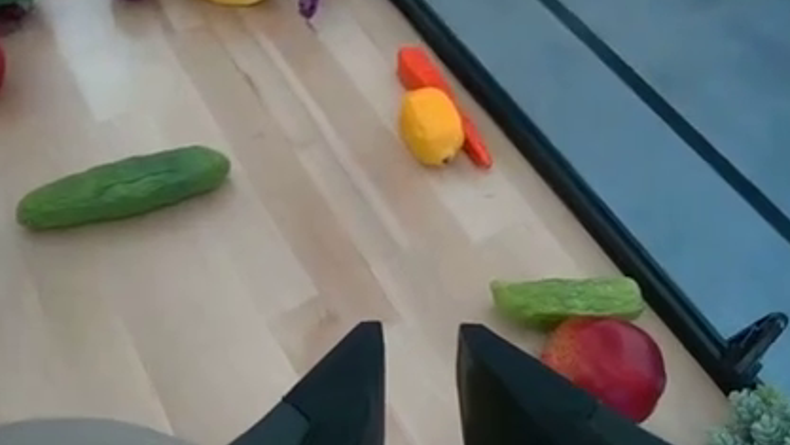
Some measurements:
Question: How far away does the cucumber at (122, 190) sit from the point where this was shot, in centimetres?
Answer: About 47.1 cm.

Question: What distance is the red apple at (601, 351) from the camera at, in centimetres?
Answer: About 41.1 cm.

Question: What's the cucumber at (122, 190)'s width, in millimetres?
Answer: About 44 mm.

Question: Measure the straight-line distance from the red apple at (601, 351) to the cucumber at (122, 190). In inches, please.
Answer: About 14.5 in.

